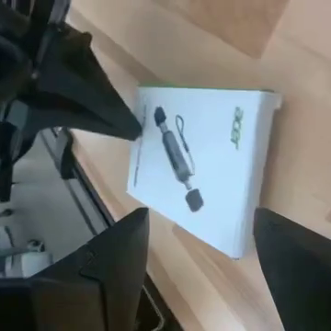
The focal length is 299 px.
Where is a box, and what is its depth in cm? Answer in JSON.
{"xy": [200, 165], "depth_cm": 17.7}
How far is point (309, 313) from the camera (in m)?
0.071
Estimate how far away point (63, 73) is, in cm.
19.3
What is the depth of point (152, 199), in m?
0.216
